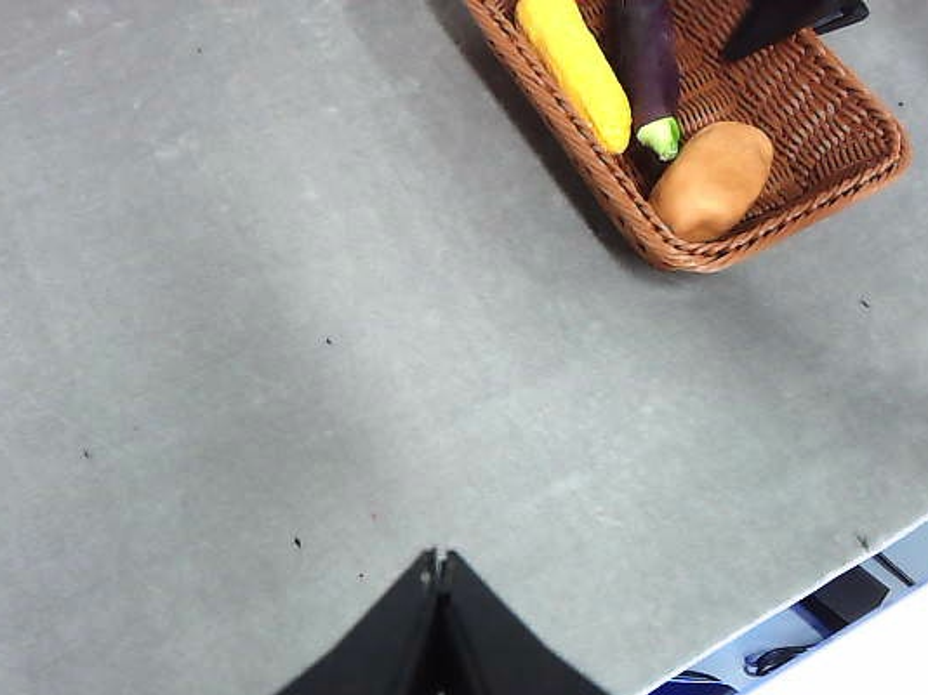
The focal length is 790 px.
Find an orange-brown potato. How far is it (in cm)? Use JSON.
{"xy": [713, 179], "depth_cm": 46.3}
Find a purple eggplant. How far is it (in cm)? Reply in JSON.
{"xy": [650, 59], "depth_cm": 50.0}
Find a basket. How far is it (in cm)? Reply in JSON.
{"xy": [791, 212], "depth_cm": 42.9}
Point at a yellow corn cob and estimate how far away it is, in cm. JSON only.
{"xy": [574, 66], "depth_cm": 49.1}
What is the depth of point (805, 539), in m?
0.45
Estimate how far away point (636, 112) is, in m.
0.50
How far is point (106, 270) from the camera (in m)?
0.47
